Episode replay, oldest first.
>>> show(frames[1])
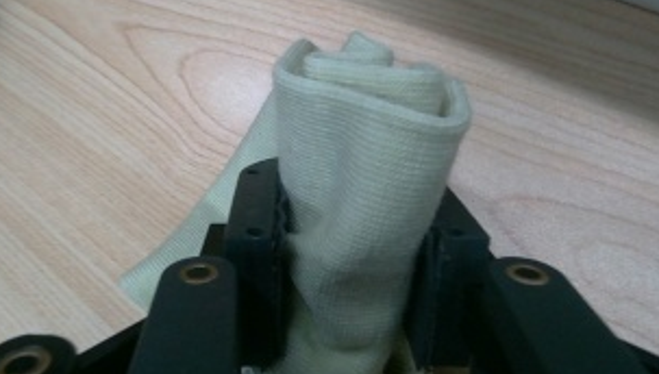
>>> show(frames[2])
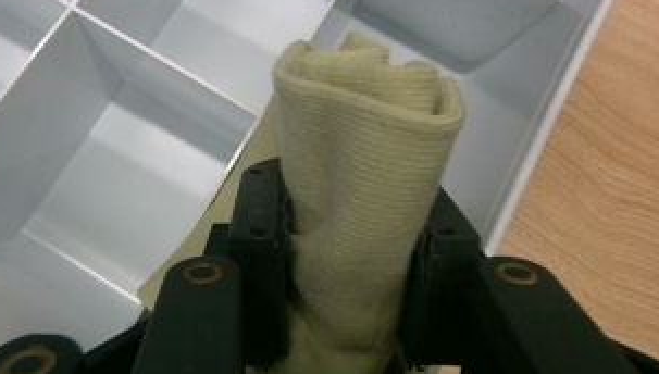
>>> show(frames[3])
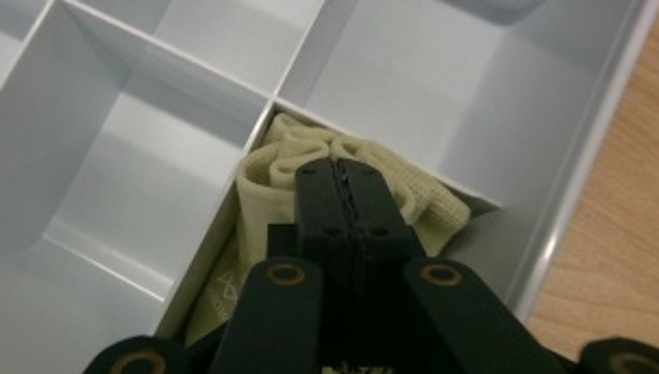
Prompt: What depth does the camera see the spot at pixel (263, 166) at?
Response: 3.9 inches

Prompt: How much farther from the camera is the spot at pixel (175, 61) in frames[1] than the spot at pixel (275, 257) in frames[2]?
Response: 2.8 inches

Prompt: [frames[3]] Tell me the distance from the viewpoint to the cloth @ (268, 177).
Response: 3.9 inches

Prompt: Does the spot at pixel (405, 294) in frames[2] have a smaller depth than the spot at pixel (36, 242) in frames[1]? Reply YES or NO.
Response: YES

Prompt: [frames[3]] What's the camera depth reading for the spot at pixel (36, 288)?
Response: 5.1 inches

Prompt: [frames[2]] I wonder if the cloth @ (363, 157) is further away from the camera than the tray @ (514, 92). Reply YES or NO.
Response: NO

